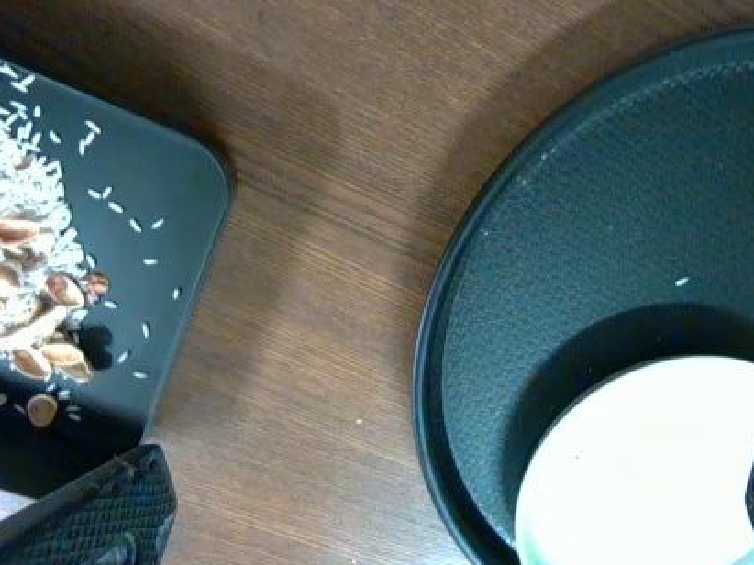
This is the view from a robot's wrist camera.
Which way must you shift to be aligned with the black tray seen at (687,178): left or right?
right
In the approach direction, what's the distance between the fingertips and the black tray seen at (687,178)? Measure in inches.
8.8 in
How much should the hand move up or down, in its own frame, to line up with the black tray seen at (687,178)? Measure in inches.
down 0.9 in
